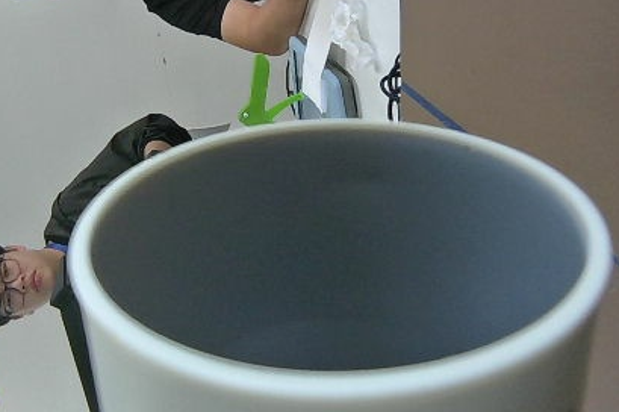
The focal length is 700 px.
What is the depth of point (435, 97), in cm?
60.8
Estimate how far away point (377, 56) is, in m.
0.955
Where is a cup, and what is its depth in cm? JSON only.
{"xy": [336, 308], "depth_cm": 15.9}
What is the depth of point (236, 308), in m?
0.157
